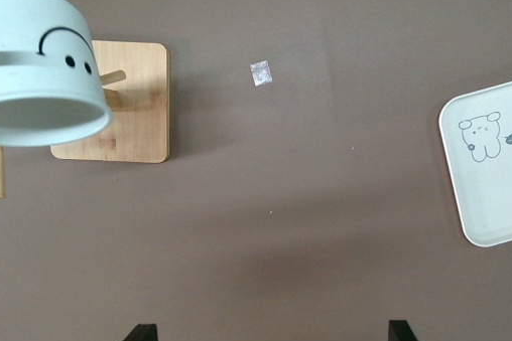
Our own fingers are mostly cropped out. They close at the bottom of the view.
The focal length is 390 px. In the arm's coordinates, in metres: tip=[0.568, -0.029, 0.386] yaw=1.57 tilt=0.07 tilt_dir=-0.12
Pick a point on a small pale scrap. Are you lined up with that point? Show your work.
Small pale scrap: pixel (260, 68)
Spot straight below the gripper: (295, 182)
Gap right in the picture ≈ -0.044 m
Gap up in the picture ≈ 0.158 m
Picture right, in the arm's axes = (cos(yaw), sin(yaw)) = (cos(1.57), sin(1.57)) = (0.001, 1.000)
Picture up, in the arm's axes = (-sin(yaw), cos(yaw)) = (-1.000, 0.001)
Move = gap right · picture right + gap up · picture up = -0.044 · (0.001, 1.000) + 0.158 · (-1.000, 0.001) = (-0.158, -0.044) m
New position = tip + move = (0.568, -0.029) + (-0.158, -0.044) = (0.410, -0.073) m
Distance to move = √((-0.158)² + (-0.044)²) = 0.164 m
Lined up (within 0.02 m)? 0.164 ≥ 0.02, so no
